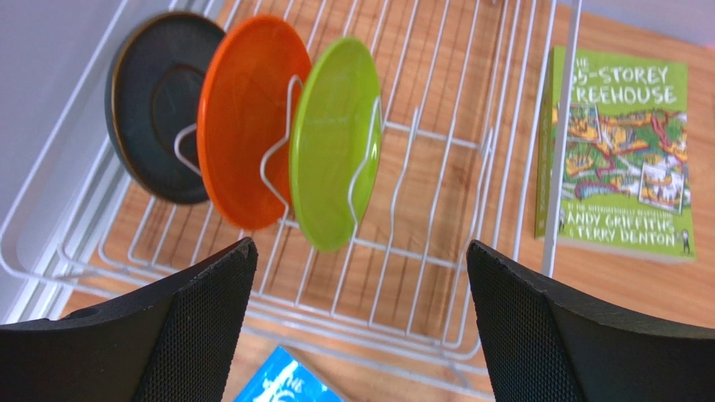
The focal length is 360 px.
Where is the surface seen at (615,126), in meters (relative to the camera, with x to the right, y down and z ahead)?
(0.240, -0.074, 0.340)

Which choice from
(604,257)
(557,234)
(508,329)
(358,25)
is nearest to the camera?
(508,329)

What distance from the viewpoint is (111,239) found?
0.313 m

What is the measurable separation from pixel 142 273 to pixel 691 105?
1.852 feet

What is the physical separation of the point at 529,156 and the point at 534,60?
4.46 inches

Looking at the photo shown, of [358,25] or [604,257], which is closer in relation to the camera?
[604,257]

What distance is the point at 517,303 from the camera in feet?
0.326

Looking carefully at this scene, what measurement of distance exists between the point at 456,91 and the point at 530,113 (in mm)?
78

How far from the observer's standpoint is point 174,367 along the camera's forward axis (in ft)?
0.277

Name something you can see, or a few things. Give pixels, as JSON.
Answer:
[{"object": "white wire dish rack", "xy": [437, 252]}]

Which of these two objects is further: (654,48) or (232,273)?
(654,48)

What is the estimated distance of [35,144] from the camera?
0.997ft

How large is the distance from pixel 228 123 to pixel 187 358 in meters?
0.158

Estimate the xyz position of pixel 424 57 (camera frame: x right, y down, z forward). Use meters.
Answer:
(0.064, -0.154, 0.377)

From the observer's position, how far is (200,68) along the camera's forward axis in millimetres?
252

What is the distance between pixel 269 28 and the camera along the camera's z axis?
230 millimetres

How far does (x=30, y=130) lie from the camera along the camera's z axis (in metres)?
0.296

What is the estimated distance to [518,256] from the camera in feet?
1.081
